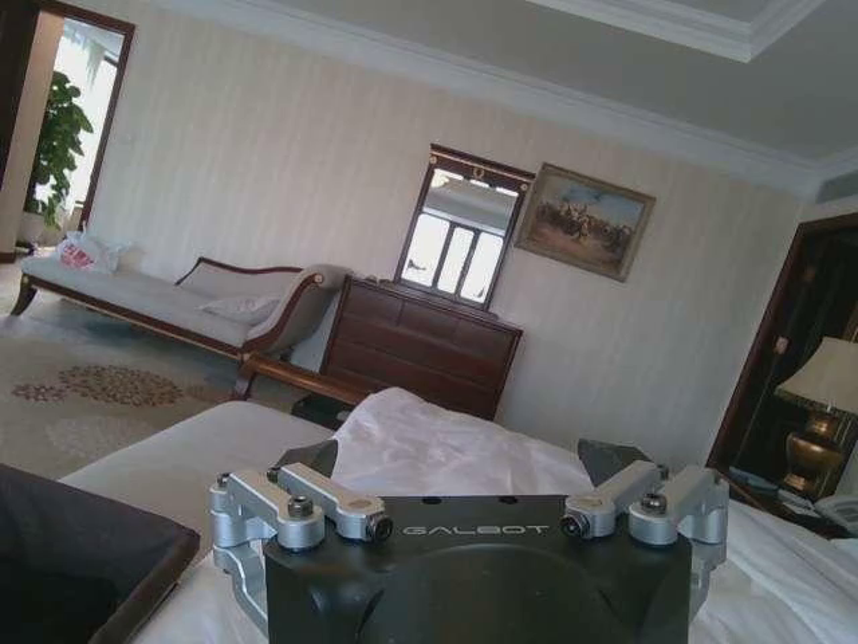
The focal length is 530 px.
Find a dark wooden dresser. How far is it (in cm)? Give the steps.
Position in the image: (409, 341)
Edges: (333, 323), (508, 372)
Apparent size = √((508 - 333)² + (372 - 323)²) = 182 px
True size ≈ 110.7 cm
Distance from the camera = focal length · true size / apparent size = 530 · 110.7 / 182 = 322.4 cm
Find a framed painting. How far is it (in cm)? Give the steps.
Position in the image: (585, 222)
Edges: (528, 203), (639, 239)
Apparent size = √((639 - 528)² + (239 - 203)²) = 117 px
True size ≈ 77.3 cm
Distance from the camera = focal length · true size / apparent size = 530 · 77.3 / 117 = 350.2 cm
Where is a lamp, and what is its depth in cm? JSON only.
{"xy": [823, 388], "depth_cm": 222.0}
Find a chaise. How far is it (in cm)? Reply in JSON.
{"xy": [156, 305], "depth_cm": 309.0}
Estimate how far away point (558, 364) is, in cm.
360.7
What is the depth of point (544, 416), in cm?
363.4
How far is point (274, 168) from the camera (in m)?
3.642
